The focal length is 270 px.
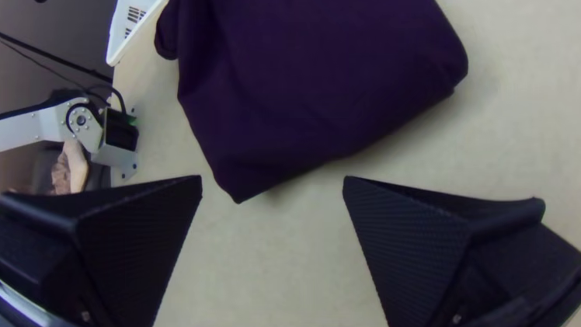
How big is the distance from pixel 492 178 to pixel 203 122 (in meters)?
0.21

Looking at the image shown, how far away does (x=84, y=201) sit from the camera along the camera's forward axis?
0.05 m

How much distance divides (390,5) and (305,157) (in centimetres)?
10.7

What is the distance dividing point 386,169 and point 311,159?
0.05 metres

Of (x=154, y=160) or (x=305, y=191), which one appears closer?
(x=305, y=191)

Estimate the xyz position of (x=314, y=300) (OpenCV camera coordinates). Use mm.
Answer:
(19, 105, 184)

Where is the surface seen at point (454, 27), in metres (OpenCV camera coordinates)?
(0.126, -0.094, 0.153)

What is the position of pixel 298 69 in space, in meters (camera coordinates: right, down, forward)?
(0.006, -0.059, 0.162)

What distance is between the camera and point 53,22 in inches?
25.35

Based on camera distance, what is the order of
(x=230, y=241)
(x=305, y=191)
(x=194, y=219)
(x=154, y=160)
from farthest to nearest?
(x=154, y=160) > (x=194, y=219) > (x=230, y=241) > (x=305, y=191)

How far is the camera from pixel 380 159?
0.18 metres

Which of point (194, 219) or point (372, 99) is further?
point (194, 219)

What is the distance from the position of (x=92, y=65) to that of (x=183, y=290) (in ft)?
3.83

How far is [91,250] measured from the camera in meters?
0.05

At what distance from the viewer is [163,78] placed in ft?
1.11

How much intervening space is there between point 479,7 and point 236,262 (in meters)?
0.29

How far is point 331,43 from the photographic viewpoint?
14.9 centimetres

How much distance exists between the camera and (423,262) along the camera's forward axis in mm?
62

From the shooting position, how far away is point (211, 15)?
198mm

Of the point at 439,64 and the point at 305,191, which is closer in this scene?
the point at 439,64

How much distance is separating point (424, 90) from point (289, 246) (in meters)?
0.15

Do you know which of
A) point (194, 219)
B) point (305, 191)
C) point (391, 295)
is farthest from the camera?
point (194, 219)

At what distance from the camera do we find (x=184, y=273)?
256 millimetres
